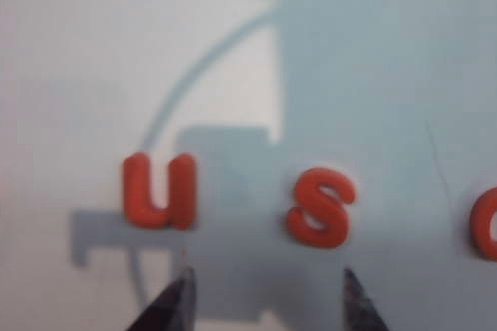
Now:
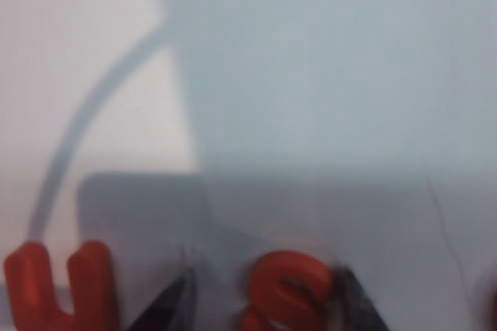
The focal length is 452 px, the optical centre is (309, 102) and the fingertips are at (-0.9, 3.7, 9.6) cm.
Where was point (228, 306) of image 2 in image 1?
[279, 207]
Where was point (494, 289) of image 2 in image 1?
[471, 205]
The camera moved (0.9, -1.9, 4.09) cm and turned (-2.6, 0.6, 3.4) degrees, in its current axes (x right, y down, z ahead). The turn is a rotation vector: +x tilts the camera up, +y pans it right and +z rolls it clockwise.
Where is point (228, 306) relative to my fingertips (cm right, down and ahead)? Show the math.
Match in image 1: (279, 207)
Lens distortion: small
With the camera's turn undone = (279, 207) rotated by (2.6, -0.6, -3.4) degrees = (280, 187)
Parallax in y = 187 - 306 = -119 px
Pixels from centre = 187 - 102 = 85 px
Depth = (focal length × move down - pixels from centre × move ahead) / parallax = (452 × (-1.9) - 85 × 4.09) / (-119) = (-858.8 - 347.65) / (-119) = -1206.45 / (-119) = 10.1 cm
Right of the camera = (x - centre x) × depth / focal length = (228 - 309) × 10.1 / 452 = -1.8 cm
Down from the camera = (y - centre y) × depth / focal length = (306 - 102) × 10.1 / 452 = 4.6 cm
Offset = (right, down, depth) - fingertips = (-1.8, 4.6, 10.1) - (-0.9, 3.7, 9.6) = (-0.9, 0.9, 0.5) cm
Between the fingers? maybe
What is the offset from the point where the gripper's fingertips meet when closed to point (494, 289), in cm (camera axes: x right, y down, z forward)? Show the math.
Match in image 1: (471, 205)
Lens distortion: small
With the camera's turn undone = (471, 205) rotated by (2.6, -0.6, -3.4) degrees = (469, 174)
Parallax in y = 174 - 289 = -115 px
Pixels from centre = 174 - 102 = 72 px
Depth = (focal length × move down - pixels from centre × move ahead) / parallax = (452 × (-1.9) - 72 × 4.09) / (-115) = (-858.8 - 294.48) / (-115) = -1153.28 / (-115) = 10.0 cm
Right of the camera = (x - centre x) × depth / focal length = (494 - 309) × 10.0 / 452 = 4.1 cm
Down from the camera = (y - centre y) × depth / focal length = (289 - 102) × 10.0 / 452 = 4.1 cm
Offset = (right, down, depth) - fingertips = (4.1, 4.1, 10.0) - (-0.9, 3.7, 9.6) = (5.0, 0.4, 0.4) cm
Between the fingers? maybe
